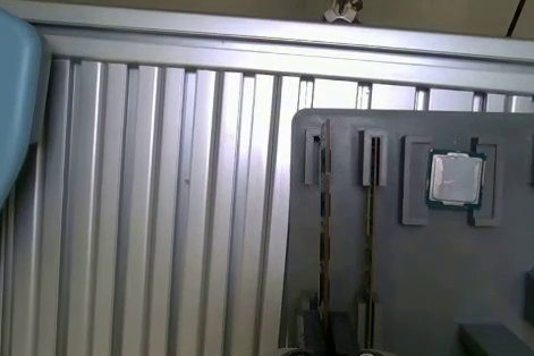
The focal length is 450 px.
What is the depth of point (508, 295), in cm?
30.3
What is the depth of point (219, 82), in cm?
30.4
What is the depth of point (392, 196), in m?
0.30
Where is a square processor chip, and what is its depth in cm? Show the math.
Position in the image: (455, 171)
Opposite edges: (453, 207), (457, 152)
Apparent span = √((457 - 453)² + (207 - 152)²) = 55 px
Actual span ≈ 3.6 cm
Distance = focal length × actual span / apparent span = 450 × 3.6 / 55 = 29.5 cm
